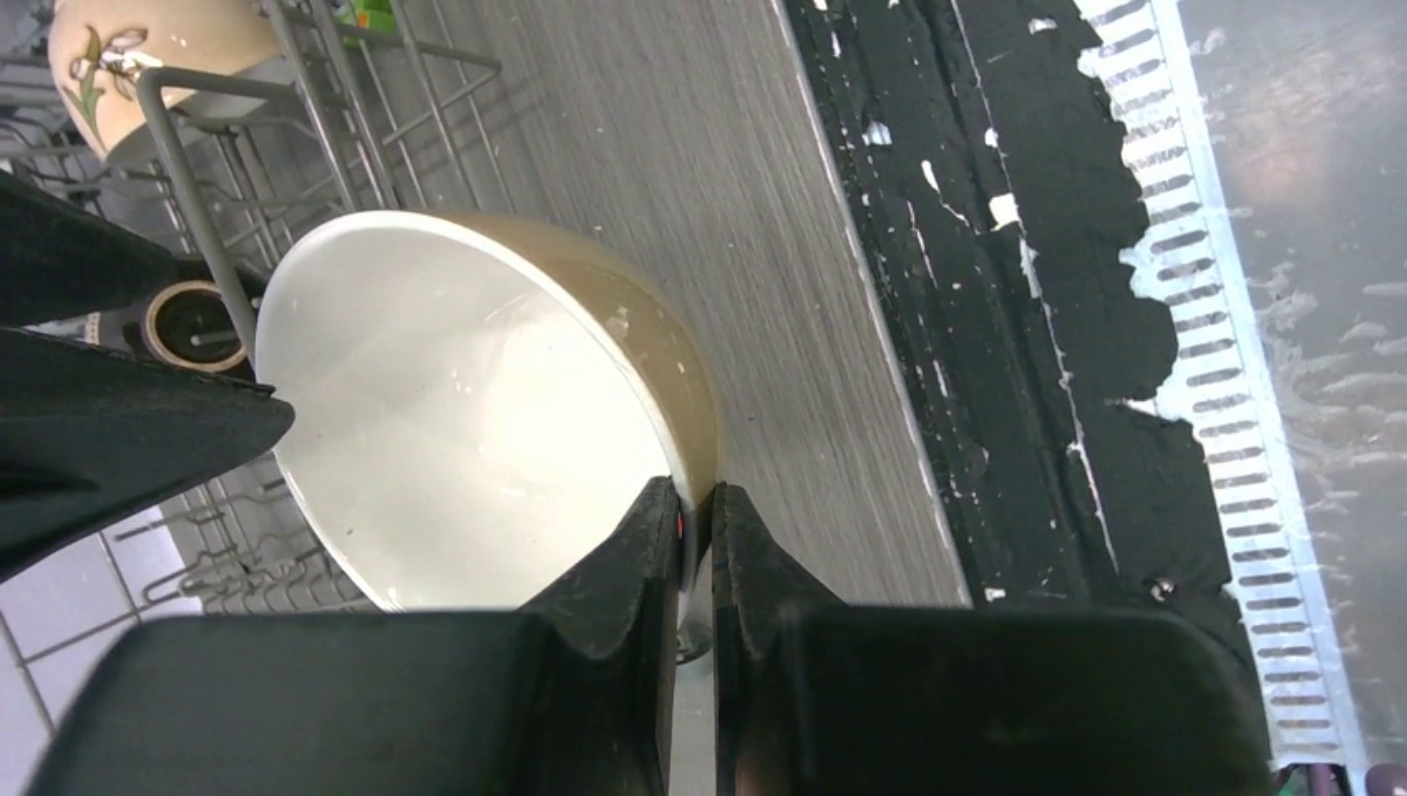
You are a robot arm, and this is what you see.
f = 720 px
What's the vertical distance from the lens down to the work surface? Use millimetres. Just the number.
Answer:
331
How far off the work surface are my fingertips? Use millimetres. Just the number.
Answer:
209
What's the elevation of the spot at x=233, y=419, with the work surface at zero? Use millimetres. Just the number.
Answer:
255
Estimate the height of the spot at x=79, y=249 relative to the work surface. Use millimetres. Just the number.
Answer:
252
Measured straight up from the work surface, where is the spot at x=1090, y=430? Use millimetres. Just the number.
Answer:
0
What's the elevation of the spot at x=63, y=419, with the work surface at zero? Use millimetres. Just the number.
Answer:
282
